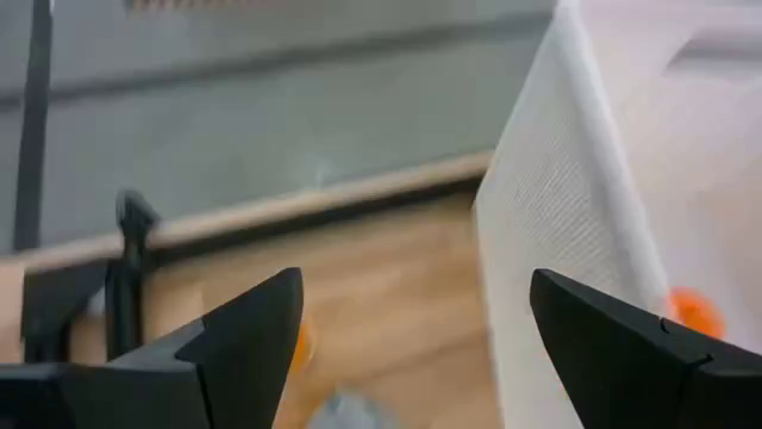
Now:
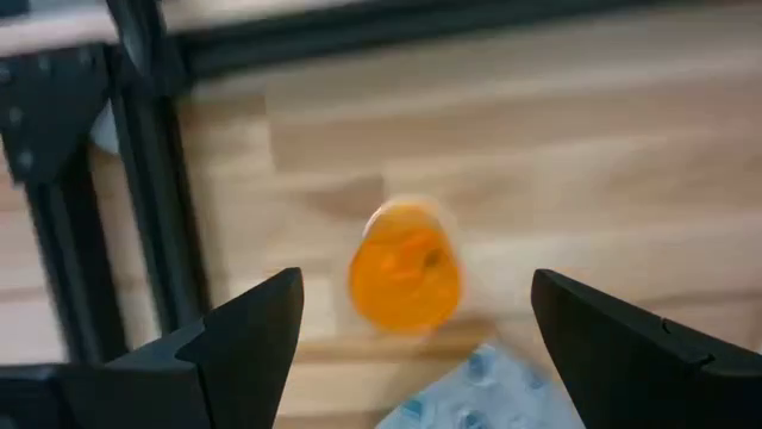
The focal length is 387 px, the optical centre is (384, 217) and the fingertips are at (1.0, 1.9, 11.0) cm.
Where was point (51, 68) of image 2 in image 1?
[66, 271]
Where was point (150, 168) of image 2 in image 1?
[124, 320]
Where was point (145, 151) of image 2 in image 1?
[123, 311]
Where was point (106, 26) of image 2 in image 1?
[115, 249]
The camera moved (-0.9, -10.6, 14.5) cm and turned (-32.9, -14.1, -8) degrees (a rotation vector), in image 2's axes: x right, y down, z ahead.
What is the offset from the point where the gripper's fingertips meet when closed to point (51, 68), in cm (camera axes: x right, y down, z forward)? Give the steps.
Same point in image 1: (66, 271)
Lens distortion: small
With the camera's turn undone = (66, 271) rotated by (32.9, 14.1, 8) degrees = (188, 7)
Disparity in x = 188 - 51 = 137 px
Pixels from centre = 188 - 384 = -196 px
Depth = (focal length * move right - pixels from centre * move ahead) / disparity = (387 * (-0.9) - (-196) * 14.5) / 137 = (-348.3 - (-2842)) / 137 = 2493.7 / 137 = 18.2 cm
Right of the camera: about -15.9 cm
Down from the camera: about -7.1 cm
From the fingertips = (right, down, depth) - fingertips = (-15.9, -7.1, 18.2) - (1.0, 1.9, 11.0) = (-16.9, -9.0, 7.2) cm
If I closed now, would that point be between the fingertips? no
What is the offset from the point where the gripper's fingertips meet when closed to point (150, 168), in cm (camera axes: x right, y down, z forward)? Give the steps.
Same point in image 1: (124, 320)
Lens distortion: small
With the camera's turn undone = (124, 320) rotated by (32.9, 14.1, 8) degrees = (244, 63)
Disparity in y = 63 - 168 = -105 px
Pixels from centre = 63 - 217 = -154 px
Depth = (focal length * move down - pixels from centre * move ahead) / disparity = (387 * (-10.6) - (-154) * 14.5) / (-105) = (-4102.2 - (-2233)) / (-105) = -1869.2 / (-105) = 17.8 cm
Right of the camera = (x - centre x) * depth / focal length = (150 - 384) * 17.8 / 387 = -10.8 cm
Down from the camera = (y - centre y) * depth / focal length = (168 - 217) * 17.8 / 387 = -2.3 cm
From the fingertips = (right, down, depth) - fingertips = (-10.8, -2.3, 17.8) - (1.0, 1.9, 11.0) = (-11.8, -4.2, 6.8) cm
If I closed now, would that point be between the fingertips? no
